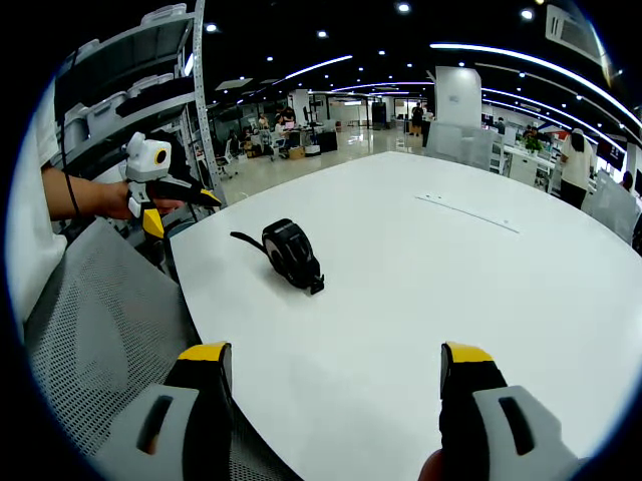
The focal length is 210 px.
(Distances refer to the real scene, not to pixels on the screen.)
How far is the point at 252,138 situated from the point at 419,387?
6.319m

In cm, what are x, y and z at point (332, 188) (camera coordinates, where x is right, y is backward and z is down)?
(0.7, -63.9, -17.7)

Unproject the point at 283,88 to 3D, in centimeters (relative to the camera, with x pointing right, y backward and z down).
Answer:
(-139.9, -499.6, -473.3)

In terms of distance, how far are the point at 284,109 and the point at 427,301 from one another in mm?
6365

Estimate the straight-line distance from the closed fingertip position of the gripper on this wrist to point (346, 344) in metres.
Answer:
0.113

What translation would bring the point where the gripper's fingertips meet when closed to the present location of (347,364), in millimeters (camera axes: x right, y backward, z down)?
(15, -79, 65)

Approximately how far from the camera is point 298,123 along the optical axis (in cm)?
523.9

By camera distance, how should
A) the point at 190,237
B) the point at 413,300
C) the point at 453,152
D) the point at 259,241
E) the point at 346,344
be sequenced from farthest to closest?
1. the point at 453,152
2. the point at 190,237
3. the point at 259,241
4. the point at 413,300
5. the point at 346,344

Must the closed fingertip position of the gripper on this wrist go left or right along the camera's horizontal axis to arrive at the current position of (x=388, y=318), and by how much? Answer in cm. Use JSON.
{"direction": "right", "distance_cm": 6.9}

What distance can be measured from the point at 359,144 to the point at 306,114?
6.148 ft

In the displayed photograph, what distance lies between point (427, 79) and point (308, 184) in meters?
6.522

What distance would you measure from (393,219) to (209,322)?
402 millimetres

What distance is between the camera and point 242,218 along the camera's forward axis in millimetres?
528

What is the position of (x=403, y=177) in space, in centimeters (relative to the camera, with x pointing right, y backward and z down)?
(25.9, -69.4, -24.2)

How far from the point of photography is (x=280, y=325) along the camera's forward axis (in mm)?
254

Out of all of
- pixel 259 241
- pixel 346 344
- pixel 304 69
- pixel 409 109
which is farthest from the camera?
pixel 409 109

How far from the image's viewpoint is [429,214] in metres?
0.458

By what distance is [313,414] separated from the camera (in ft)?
0.521

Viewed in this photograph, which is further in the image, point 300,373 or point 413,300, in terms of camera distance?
point 413,300

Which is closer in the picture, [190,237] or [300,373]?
[300,373]

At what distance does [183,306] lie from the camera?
0.301 meters

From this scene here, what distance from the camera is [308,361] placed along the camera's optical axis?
0.691ft

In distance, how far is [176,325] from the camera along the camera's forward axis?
24.2 cm

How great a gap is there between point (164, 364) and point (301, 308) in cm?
19.6

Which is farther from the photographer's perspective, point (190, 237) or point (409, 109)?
point (409, 109)

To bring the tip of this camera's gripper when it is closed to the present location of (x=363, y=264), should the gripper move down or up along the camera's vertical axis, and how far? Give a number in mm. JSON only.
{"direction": "up", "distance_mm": 34}

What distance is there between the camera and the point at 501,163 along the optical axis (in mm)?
1836
